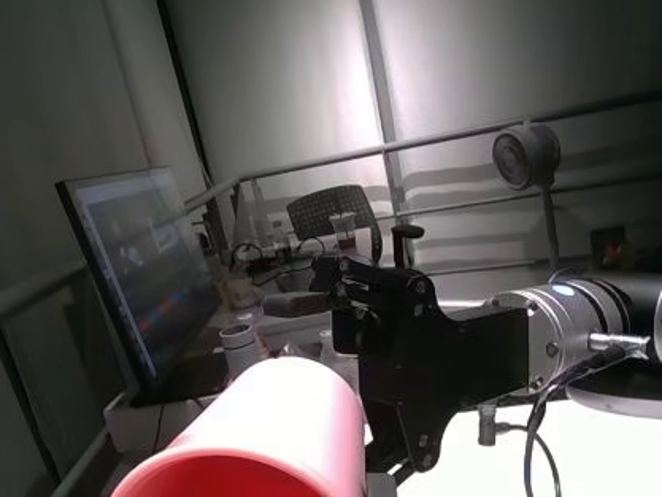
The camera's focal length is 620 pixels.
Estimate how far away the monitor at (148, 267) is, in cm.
113.2
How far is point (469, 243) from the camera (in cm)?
326.0
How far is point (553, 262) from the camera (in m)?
2.93
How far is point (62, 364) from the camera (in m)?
1.45
